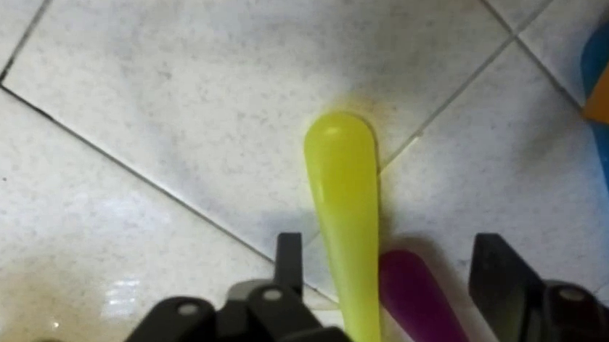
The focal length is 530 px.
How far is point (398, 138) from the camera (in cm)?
16.9
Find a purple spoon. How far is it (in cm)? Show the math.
Location: (422, 311)
Endpoints: (405, 332), (450, 307)
Apparent size = √((450 − 405)² + (332 − 307)²) = 51 px
Physical size ≈ 1.9 cm
Depth = focal length × physical size / apparent size = 530 × 1.9 / 51 = 19.7 cm
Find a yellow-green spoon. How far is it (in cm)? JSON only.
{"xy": [342, 202], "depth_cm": 17.0}
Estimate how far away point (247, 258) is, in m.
0.188
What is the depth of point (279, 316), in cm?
11.4
